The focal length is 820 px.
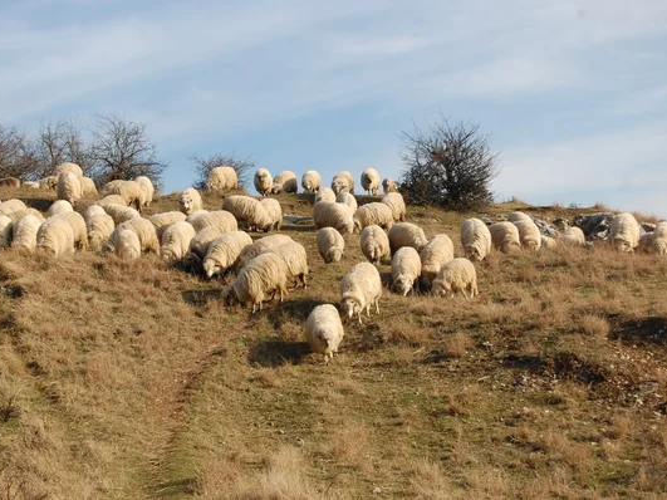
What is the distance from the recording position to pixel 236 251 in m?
21.4

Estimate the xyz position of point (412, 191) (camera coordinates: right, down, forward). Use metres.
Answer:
(3.33, -2.46, 34.77)

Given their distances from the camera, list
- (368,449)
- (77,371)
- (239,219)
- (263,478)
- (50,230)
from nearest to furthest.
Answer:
(263,478), (368,449), (77,371), (50,230), (239,219)

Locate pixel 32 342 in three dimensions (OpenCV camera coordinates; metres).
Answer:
(-5.69, 1.74, 15.52)

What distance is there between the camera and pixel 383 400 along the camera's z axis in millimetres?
14209

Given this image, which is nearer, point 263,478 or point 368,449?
point 263,478

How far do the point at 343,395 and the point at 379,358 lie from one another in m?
1.84

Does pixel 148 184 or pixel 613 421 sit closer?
pixel 613 421

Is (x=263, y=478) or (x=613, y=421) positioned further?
(x=613, y=421)

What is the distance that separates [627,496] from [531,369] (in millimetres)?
4668

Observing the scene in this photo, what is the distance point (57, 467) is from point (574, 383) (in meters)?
8.51

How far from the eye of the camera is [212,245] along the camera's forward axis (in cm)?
2132

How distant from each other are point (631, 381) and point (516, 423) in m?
2.44

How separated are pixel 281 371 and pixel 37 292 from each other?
6.09 metres

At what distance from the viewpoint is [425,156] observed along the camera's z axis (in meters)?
35.7

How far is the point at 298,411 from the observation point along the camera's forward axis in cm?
1389

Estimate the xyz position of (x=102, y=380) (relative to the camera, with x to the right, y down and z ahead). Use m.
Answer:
(-4.06, 2.28, 14.46)

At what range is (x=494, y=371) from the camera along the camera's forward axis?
593 inches

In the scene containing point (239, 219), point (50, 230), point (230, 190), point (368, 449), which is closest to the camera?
point (368, 449)

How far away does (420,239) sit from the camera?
23.0 metres

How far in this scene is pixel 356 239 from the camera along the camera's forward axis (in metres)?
25.7

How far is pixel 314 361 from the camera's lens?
16138 mm

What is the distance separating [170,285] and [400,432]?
8.91 metres
